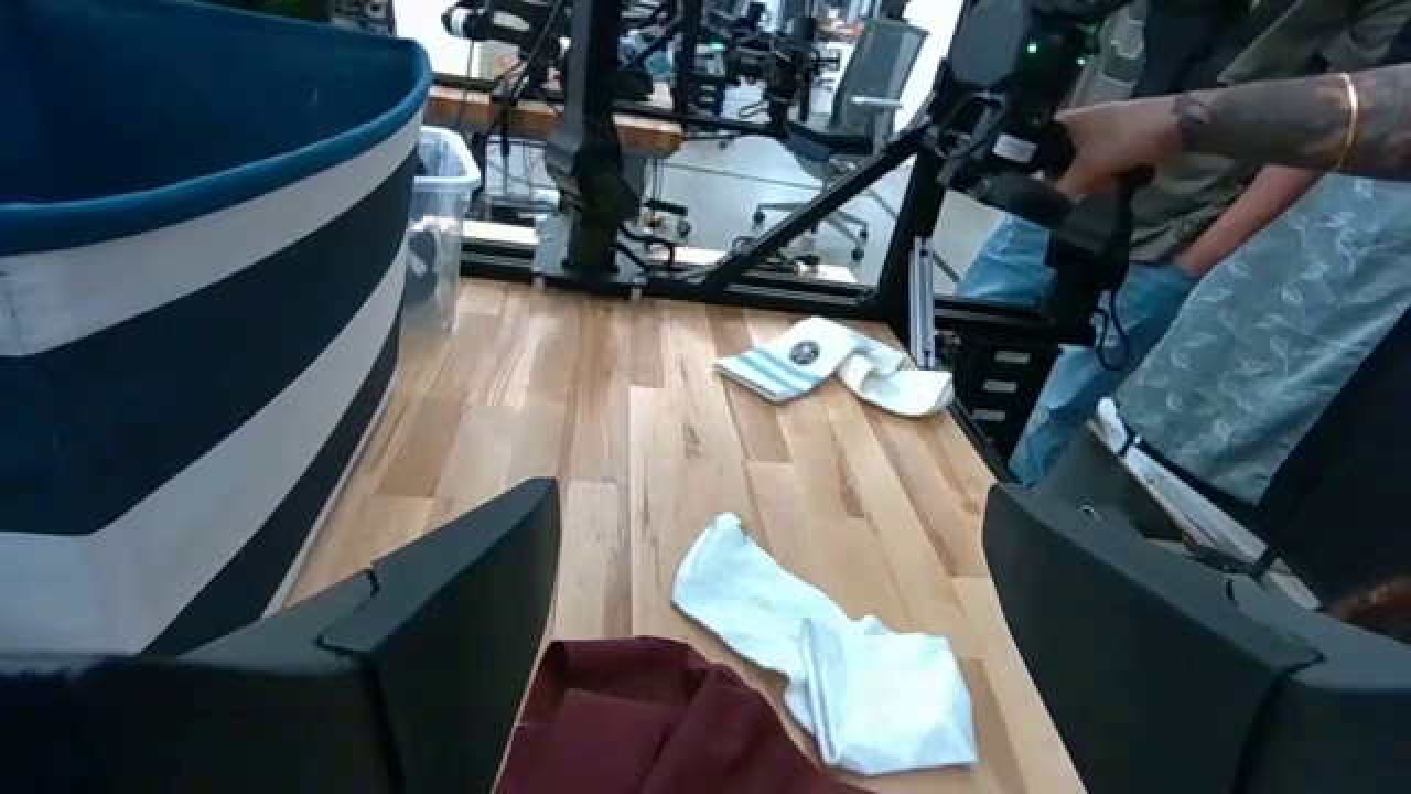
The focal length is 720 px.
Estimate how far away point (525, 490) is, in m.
0.103
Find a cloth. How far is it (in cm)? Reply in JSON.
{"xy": [874, 695], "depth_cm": 40.4}
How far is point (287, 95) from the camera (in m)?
0.495
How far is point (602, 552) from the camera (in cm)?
48.9
